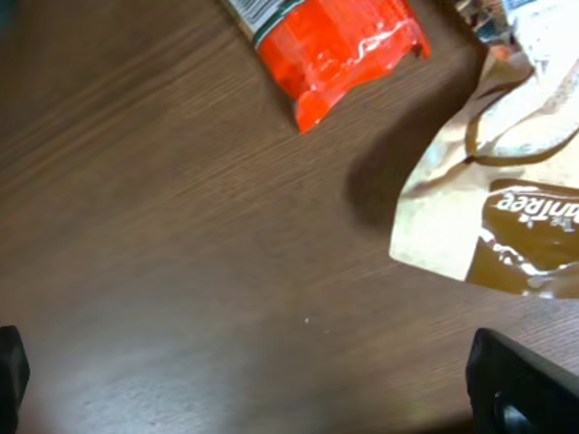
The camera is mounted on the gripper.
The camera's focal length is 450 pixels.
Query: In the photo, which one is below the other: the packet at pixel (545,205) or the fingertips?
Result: the fingertips
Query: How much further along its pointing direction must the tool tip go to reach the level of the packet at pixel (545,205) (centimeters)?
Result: 14.3 centimeters
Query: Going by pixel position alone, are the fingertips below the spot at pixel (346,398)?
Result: no
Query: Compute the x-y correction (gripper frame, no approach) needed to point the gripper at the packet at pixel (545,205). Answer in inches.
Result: 6.3 inches right / 1.5 inches down
